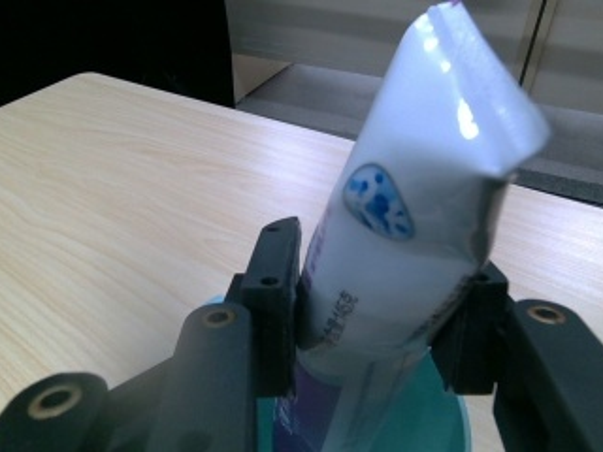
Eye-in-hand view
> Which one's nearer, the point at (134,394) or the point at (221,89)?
the point at (134,394)
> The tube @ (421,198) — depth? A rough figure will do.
6 cm
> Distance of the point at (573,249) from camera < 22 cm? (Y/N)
N
